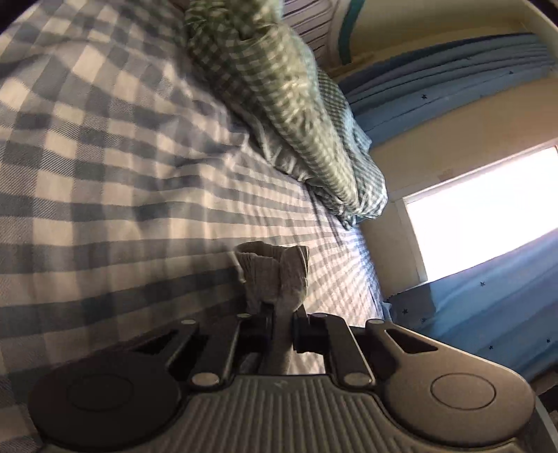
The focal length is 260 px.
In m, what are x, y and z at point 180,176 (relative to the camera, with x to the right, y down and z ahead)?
(-0.090, -0.058, 0.213)

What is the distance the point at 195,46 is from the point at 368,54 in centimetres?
140.4

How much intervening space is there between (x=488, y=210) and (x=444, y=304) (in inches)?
24.40

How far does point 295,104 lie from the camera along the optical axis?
1.269 ft

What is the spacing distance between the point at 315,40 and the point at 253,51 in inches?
40.01

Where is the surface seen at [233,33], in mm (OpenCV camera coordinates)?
(-63, -271, 251)

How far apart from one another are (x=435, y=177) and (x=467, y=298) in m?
0.71

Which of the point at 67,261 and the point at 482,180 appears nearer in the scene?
the point at 67,261

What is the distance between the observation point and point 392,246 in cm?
133.6

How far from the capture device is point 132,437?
34 mm

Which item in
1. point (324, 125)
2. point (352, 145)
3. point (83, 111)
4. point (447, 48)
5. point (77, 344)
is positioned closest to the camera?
point (77, 344)

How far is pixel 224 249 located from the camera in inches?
9.75

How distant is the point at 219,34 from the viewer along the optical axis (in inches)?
10.13

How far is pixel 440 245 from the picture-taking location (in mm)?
1299

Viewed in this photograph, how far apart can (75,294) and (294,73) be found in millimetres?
403

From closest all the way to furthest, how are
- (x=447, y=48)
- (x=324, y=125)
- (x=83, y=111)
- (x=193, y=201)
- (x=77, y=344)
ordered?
(x=77, y=344) → (x=83, y=111) → (x=193, y=201) → (x=324, y=125) → (x=447, y=48)

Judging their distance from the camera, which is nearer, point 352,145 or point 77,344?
point 77,344

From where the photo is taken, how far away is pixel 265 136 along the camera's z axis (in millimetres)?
428

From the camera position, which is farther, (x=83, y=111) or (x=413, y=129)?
(x=413, y=129)

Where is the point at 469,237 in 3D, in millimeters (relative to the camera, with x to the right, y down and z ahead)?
(1098, -26, 1223)

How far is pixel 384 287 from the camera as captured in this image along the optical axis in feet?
4.42

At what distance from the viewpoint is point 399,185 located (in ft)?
4.28

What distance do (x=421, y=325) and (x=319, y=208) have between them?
109.8 cm
